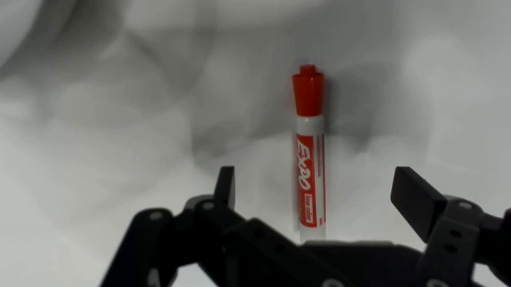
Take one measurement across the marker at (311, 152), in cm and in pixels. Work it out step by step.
Real size ≈ 1.7 cm
Edges: (296, 153), (324, 152)
Apparent size = √((324 - 296)² + (153 - 152)²) = 28 px
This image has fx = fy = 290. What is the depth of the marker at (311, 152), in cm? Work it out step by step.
Distance from the camera = focal length · real size / apparent size = 290 · 1.7 / 28 = 17.6 cm
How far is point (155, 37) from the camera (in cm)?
16.7
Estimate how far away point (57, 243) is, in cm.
21.5
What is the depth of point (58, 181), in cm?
19.8
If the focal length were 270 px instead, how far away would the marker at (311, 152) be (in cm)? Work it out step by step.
Distance from the camera = focal length · real size / apparent size = 270 · 1.7 / 28 = 16.4 cm
